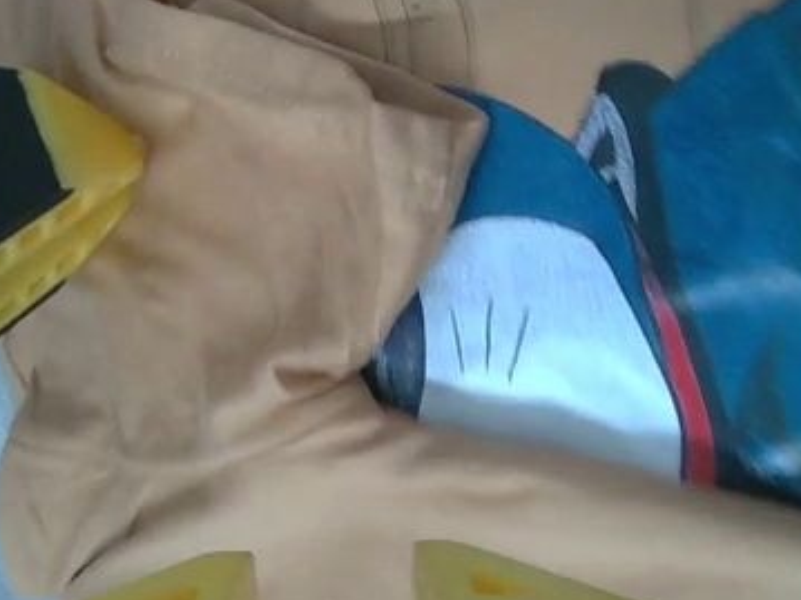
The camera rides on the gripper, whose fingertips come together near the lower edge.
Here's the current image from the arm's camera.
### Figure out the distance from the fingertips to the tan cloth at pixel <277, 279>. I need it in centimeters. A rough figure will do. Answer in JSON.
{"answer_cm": 13}

